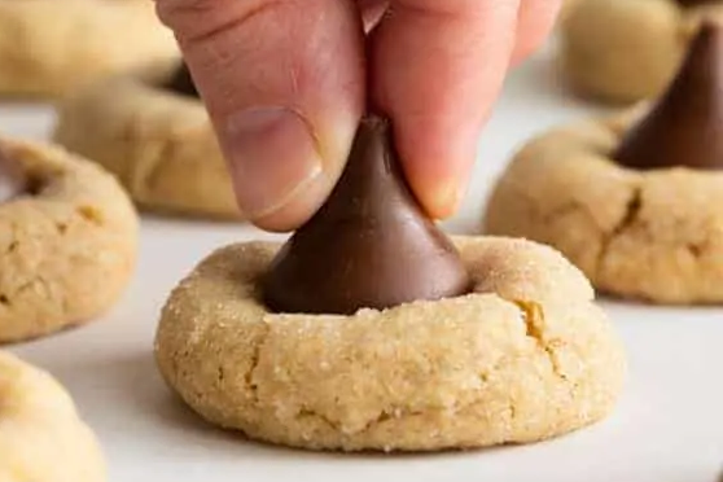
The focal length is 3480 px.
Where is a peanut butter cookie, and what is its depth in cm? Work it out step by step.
Position in the image: (152, 141)
Opposite edges: (83, 90), (239, 211)
Size in the image = √((239 − 83)² + (211 − 90)²) = 197 px
Actual size ≈ 2.5 cm
Depth = focal length × actual size / size in the image = 3480 × 2.5 / 197 = 44.2 cm
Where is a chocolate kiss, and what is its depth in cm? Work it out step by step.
Position in the image: (366, 241)
Opposite edges: (298, 311), (410, 189)
Size in the image = √((410 − 298)² + (311 − 189)²) = 166 px
Actual size ≈ 1.7 cm
Depth = focal length × actual size / size in the image = 3480 × 1.7 / 166 = 35.6 cm
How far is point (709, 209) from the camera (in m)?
0.40
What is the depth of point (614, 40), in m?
0.50
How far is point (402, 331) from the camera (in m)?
0.35
